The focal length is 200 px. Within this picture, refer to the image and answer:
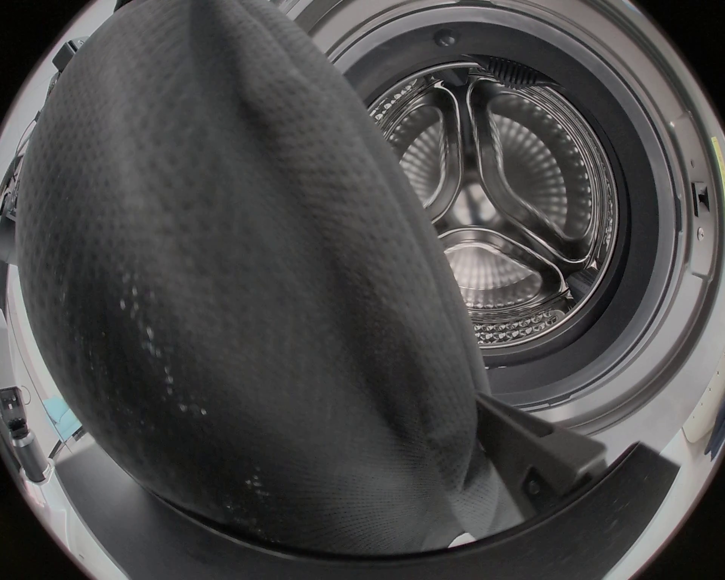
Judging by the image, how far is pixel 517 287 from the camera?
34.4cm

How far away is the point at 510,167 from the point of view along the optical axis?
0.254 metres

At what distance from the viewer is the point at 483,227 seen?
1.065ft

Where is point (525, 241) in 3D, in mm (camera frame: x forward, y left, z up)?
(290, -300, 87)

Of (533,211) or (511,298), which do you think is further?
(511,298)

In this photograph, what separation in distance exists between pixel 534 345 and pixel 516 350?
21 millimetres

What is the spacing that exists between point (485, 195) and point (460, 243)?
11.2 centimetres

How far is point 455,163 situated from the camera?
0.981 ft

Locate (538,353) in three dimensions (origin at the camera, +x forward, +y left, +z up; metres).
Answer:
(0.146, -0.172, -0.063)

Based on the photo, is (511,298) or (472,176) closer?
(472,176)

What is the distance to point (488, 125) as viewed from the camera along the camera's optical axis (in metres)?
0.243

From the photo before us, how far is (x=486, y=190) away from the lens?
0.287 m

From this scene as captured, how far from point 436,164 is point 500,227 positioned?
17.1 cm

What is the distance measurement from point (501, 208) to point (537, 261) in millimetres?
128

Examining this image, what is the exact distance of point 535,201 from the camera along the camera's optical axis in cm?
25.5

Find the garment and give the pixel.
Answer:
[225,303]

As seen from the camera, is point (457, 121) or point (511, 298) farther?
point (511, 298)

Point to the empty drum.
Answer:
[499,226]

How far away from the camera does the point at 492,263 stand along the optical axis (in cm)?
35.6
